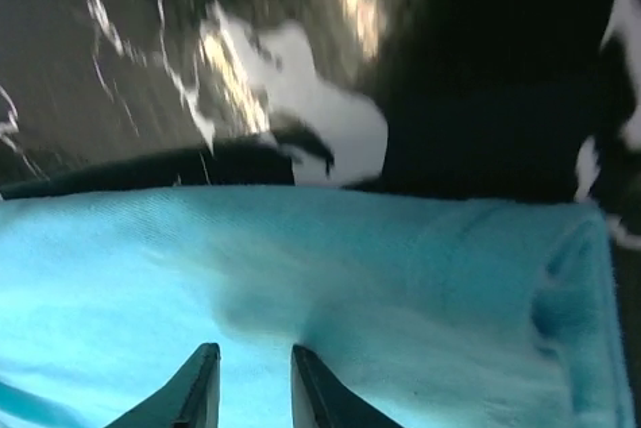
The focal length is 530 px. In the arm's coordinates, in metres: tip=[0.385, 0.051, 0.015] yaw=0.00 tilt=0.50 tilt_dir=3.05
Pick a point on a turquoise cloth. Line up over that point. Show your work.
Turquoise cloth: pixel (37, 315)
Going straight down, the gripper lands at: (258, 346)
Gap right in the image ≈ -0.103 m
Gap up in the image ≈ -0.043 m, after correcting for the viewing angle (in raw pixels, the point is above the landing spot)
Image right, in the arm's axes = (cos(yaw), sin(yaw)) = (cos(0.00), sin(0.00)) = (1.000, 0.000)
Image up, in the arm's axes = (-sin(yaw), cos(yaw)) = (0.000, 1.000)
Move = gap right × image right + gap up × image up = -0.103 × (1.000, 0.000) + (-0.043) × (0.000, 1.000) = (-0.103, -0.043) m
New position = tip + move = (0.385, 0.051) + (-0.103, -0.043) = (0.282, 0.008) m
Length of the move = √((-0.103)² + (-0.043)²) = 0.112 m
Lined up before the move (within 0.02 m)? 0.112 ≥ 0.02, so no
